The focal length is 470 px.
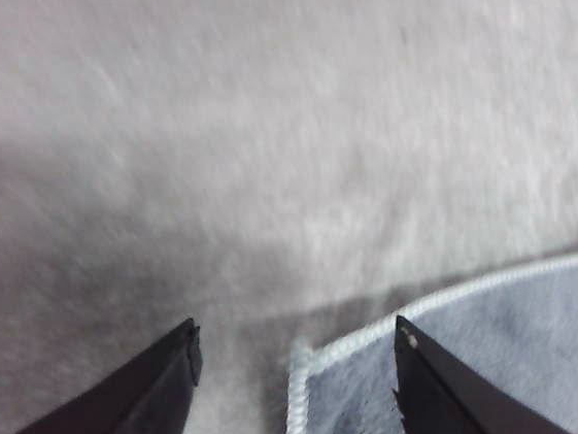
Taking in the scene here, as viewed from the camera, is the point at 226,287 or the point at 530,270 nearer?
the point at 226,287

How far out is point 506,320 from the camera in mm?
213

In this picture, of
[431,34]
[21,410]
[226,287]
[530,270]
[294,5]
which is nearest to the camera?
[21,410]

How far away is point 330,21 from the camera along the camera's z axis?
17.3cm

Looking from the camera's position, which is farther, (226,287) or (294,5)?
(294,5)

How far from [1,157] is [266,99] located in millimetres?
77

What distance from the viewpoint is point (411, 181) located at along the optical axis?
0.617 ft

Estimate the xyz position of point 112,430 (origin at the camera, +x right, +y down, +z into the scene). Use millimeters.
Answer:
(-28, 34, 76)

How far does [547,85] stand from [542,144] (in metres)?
0.036

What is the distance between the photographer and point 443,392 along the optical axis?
90 millimetres

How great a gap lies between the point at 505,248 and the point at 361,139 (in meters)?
0.097

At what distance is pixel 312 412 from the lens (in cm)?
15.0

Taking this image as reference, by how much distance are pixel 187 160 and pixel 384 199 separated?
7.9cm

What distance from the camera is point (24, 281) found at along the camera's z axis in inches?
4.35

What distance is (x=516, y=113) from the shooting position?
9.31 inches

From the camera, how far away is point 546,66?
0.258 m

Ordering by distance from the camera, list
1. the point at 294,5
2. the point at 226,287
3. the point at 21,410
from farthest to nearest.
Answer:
the point at 294,5 > the point at 226,287 > the point at 21,410

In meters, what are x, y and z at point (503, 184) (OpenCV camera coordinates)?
(0.102, -0.016, 0.223)

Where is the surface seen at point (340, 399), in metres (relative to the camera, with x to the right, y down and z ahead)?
(0.017, 0.061, 0.156)

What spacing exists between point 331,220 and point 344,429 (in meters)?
0.070

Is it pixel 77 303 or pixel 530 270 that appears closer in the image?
pixel 77 303

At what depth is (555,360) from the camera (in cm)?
23.3

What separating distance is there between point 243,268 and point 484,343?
0.122m
